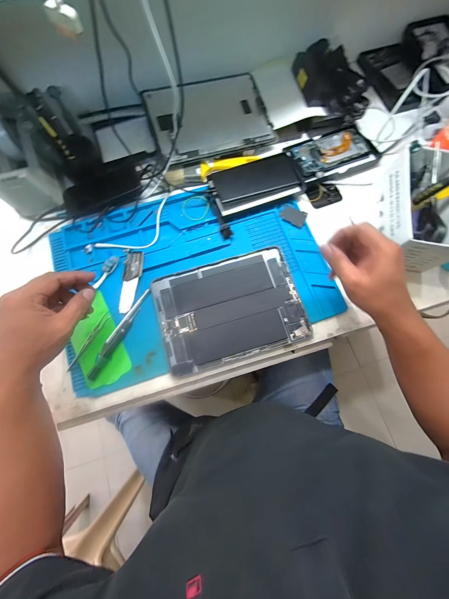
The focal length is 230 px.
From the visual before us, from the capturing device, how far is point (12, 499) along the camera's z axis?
0.262 metres

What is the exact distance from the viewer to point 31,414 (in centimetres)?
28.8

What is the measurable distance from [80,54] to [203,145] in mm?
220

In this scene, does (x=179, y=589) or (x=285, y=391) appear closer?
(x=179, y=589)

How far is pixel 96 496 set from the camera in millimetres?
1009

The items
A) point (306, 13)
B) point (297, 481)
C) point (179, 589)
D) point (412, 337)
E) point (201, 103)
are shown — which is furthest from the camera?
point (306, 13)

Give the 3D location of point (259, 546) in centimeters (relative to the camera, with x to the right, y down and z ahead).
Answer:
(2.8, 20.0, 18.9)

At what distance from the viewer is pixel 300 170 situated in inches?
18.39

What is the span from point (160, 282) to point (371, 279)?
1.076 ft

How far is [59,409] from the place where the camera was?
382 millimetres

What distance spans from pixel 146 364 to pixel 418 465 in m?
0.371

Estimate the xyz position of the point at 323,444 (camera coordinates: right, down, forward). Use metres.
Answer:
(0.125, 0.184, 0.296)

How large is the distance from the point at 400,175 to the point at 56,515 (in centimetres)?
71.4

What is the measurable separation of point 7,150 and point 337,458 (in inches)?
27.25

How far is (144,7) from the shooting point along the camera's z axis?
213 millimetres

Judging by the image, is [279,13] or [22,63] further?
[279,13]

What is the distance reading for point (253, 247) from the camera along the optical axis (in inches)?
17.43

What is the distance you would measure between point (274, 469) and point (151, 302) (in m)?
0.301

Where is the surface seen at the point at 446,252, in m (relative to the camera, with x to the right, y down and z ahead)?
(0.344, -0.072, 0.362)

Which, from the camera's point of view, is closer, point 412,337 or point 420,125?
point 412,337

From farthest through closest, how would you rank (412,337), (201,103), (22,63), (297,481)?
(201,103) → (22,63) → (412,337) → (297,481)

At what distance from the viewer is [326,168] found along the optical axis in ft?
1.551

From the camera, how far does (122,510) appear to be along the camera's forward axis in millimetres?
724
